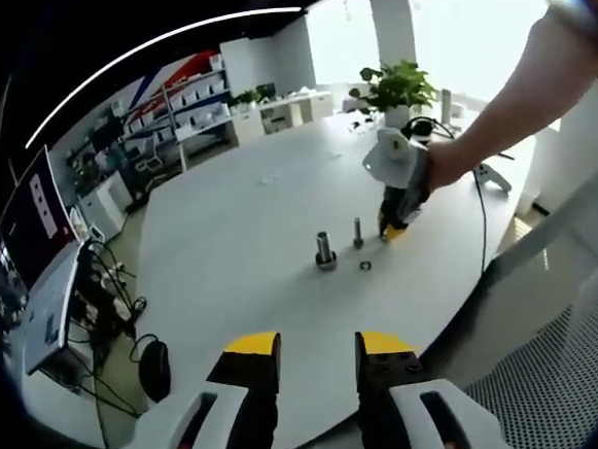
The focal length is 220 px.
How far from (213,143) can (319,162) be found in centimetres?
493.1

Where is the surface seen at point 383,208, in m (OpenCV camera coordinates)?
(0.148, -0.030, 0.365)

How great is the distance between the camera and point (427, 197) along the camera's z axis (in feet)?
0.923

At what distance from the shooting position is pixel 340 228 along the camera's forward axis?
43.2 cm

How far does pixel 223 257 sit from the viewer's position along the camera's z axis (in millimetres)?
433

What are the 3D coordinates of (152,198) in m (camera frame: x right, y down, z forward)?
(-0.699, -0.135, 0.869)

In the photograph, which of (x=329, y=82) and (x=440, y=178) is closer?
(x=440, y=178)

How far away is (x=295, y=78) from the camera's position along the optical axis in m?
4.242

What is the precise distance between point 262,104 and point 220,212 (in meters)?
3.428

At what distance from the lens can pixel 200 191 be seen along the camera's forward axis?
2.472 feet

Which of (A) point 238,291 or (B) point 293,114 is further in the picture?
(B) point 293,114

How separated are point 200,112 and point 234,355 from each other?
555.1 cm

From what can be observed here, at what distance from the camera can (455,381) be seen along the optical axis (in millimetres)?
164

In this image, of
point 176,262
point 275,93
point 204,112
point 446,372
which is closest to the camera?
point 446,372

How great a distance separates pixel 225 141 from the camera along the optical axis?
4.735 metres

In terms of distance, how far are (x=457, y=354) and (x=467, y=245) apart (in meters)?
0.216

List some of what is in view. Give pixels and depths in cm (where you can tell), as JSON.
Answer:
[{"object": "mesh-backed chair", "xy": [557, 377]}, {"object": "potted plant", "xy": [394, 89], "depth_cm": 77.0}]

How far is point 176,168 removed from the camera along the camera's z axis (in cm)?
381.7
